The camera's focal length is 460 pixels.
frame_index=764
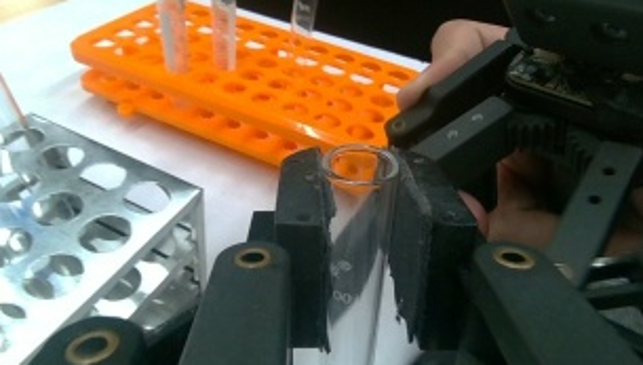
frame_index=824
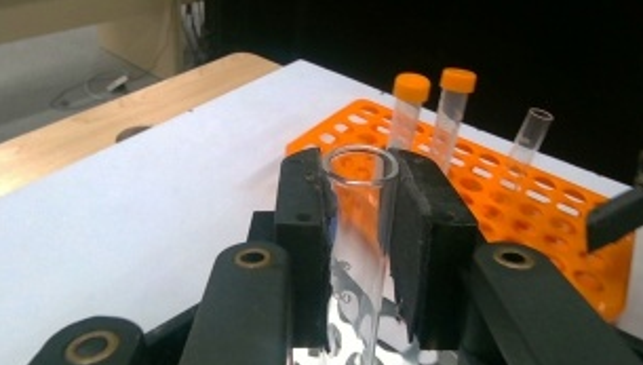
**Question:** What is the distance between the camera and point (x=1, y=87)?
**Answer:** 1.774 m

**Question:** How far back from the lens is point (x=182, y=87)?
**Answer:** 0.554 m

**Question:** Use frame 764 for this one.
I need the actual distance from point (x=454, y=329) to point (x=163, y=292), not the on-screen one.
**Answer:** 0.149 m

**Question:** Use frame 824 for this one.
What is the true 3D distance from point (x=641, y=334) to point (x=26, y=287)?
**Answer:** 0.405 m

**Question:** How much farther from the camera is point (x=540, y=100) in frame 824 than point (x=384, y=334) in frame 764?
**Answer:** 0.805 m

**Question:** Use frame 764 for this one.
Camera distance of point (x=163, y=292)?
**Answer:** 0.199 m

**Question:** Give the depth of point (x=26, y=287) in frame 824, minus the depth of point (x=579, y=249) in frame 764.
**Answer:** 0.168 m

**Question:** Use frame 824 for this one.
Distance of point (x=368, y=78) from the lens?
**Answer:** 1.310 m

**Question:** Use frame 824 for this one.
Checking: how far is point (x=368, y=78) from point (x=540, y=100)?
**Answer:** 0.464 m

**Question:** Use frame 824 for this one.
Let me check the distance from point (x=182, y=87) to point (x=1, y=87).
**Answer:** 1.670 m

